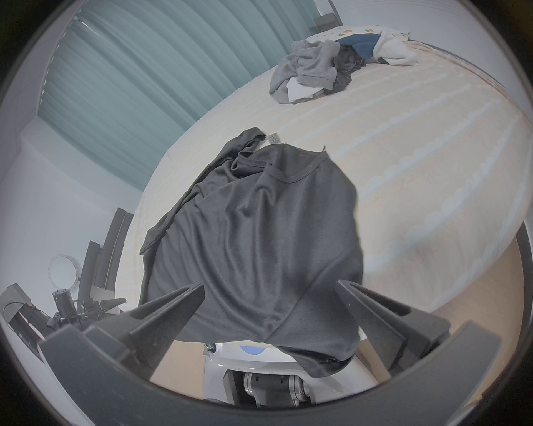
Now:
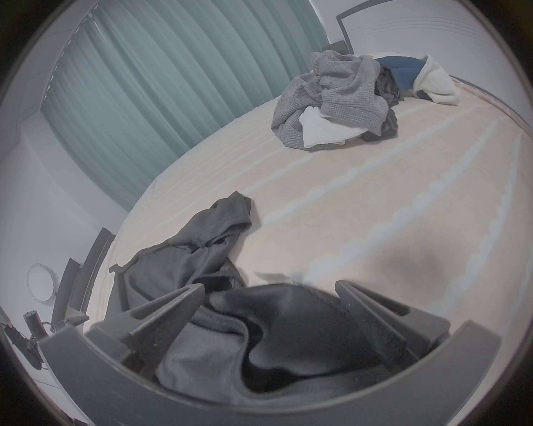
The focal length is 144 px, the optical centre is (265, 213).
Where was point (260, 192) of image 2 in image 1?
[265, 127]
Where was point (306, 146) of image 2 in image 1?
[290, 101]
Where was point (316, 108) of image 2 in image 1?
[296, 78]
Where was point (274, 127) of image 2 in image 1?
[271, 92]
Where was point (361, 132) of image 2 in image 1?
[320, 89]
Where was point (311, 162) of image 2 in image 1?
[293, 109]
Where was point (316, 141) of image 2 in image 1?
[296, 97]
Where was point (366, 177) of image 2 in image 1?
[319, 110]
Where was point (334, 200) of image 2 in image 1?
[302, 122]
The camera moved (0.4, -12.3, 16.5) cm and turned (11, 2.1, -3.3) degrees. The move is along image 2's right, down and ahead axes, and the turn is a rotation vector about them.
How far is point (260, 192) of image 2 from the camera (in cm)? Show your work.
Same point in image 1: (265, 127)
Lens distortion: too large to triangulate
Depth by eye ≈ 21.1 cm
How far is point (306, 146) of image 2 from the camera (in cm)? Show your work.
Same point in image 1: (290, 101)
Lens distortion: too large to triangulate
Depth by eye ≈ 20.9 cm
